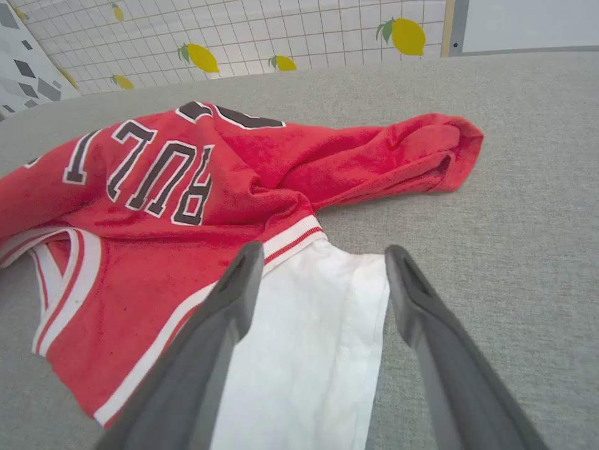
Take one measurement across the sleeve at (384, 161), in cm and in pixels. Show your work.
Actual span ≈ 15.9 cm
Endpoints: (240, 156), (473, 165)
Span in the image = √((473 - 240)² + (165 - 156)²) = 233 px
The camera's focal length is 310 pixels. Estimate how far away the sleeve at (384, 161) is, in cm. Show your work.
Depth = focal length × actual span / span in the image = 310 × 15.9 / 233 = 21.2 cm
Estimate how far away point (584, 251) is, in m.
0.166
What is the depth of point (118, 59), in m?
0.967
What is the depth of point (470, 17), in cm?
83.6
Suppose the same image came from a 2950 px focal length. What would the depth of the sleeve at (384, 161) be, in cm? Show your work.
Depth = focal length × actual span / span in the image = 2950 × 15.9 / 233 = 201.3 cm
